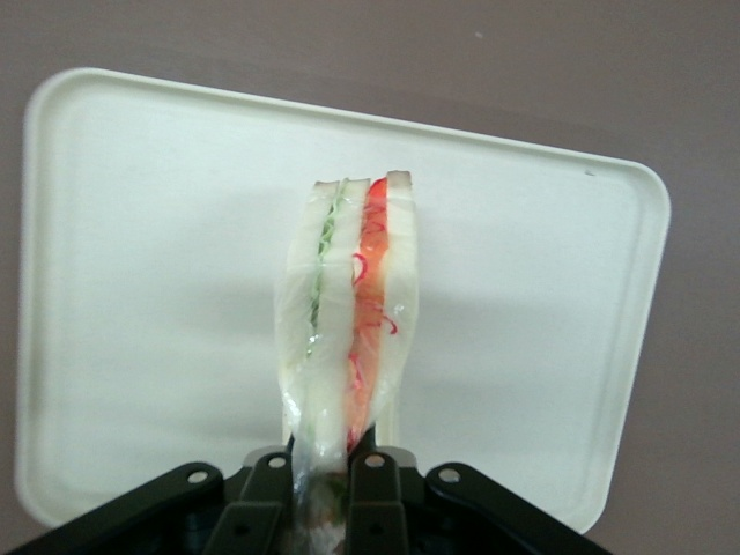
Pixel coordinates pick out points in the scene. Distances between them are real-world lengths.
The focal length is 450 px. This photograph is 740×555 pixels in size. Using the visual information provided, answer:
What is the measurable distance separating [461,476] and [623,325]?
0.249 m

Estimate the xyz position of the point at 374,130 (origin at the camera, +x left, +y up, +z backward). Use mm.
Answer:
(-1, 91, -265)

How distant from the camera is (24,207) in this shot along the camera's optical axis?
246mm

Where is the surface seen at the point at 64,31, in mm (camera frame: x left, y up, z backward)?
(164, 134, -237)

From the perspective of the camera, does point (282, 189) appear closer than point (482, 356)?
Yes

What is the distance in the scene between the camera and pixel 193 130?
0.251 meters

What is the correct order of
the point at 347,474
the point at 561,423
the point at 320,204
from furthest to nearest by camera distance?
the point at 561,423 > the point at 320,204 > the point at 347,474

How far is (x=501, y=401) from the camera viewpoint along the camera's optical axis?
302mm

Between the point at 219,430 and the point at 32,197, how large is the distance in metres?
0.170

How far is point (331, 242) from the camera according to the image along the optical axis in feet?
0.509

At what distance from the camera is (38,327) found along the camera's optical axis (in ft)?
0.837

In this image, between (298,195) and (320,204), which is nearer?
(320,204)

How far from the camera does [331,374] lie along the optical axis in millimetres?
131

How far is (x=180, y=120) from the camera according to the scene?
250 mm

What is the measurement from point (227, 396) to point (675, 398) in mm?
313

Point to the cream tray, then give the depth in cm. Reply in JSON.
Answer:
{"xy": [140, 290], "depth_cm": 26.0}

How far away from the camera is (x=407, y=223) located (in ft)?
0.533

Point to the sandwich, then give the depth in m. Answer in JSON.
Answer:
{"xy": [349, 305], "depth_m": 0.140}

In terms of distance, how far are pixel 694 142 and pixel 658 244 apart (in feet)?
0.231
